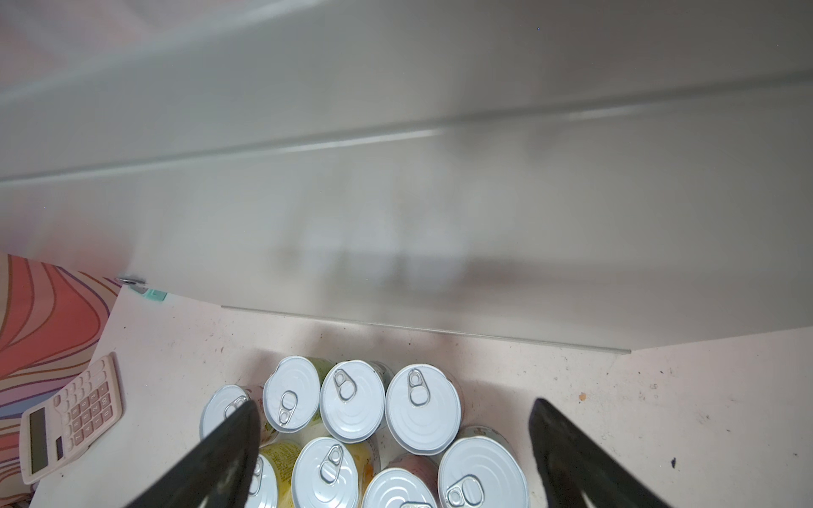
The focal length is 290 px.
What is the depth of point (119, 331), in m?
0.532
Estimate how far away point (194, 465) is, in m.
0.067
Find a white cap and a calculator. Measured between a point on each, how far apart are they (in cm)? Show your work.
White cap: pixel (481, 479), depth ≈ 24.5 cm
Calculator: pixel (66, 422), depth ≈ 46.6 cm
Difference in the image plane ≈ 61.5 cm
Depth difference = 46.6 - 24.5 = 22.1 cm
Total distance = √(difference in the image plane² + depth difference²) = √(61.5² + 22.1²) = 65.4 cm
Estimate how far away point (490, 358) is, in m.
0.325
